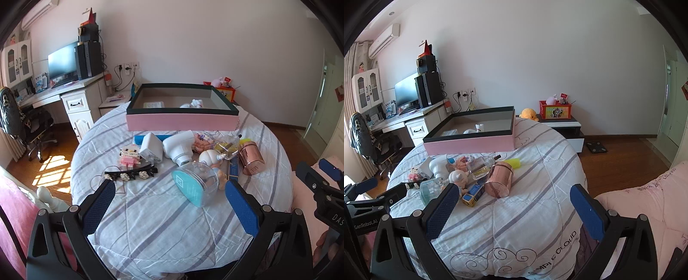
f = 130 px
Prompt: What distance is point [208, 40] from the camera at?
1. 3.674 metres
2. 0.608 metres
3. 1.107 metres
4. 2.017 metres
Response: 3. 1.107 metres

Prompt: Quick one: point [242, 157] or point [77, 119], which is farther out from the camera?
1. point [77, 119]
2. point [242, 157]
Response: 1. point [77, 119]

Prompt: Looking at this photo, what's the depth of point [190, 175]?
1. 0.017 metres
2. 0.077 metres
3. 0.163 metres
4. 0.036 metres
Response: 3. 0.163 metres

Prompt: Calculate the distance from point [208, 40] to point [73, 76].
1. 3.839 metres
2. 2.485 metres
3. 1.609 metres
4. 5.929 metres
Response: 3. 1.609 metres

